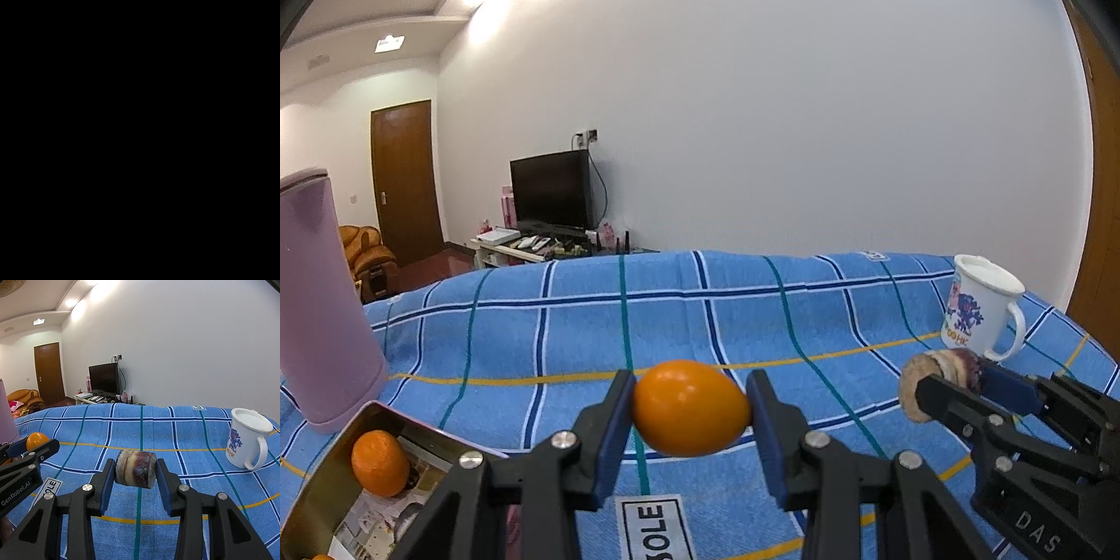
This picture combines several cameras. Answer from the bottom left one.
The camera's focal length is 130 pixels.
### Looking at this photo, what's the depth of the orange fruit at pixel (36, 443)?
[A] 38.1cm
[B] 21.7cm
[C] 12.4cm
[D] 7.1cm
C

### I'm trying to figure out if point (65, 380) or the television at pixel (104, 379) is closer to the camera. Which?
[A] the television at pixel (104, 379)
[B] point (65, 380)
A

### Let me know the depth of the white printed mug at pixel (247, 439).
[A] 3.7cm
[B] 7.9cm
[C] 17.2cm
C

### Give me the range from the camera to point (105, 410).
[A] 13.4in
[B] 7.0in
A

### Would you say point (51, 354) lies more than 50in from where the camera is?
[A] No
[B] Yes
B

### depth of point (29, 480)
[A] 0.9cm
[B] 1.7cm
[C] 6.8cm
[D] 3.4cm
C

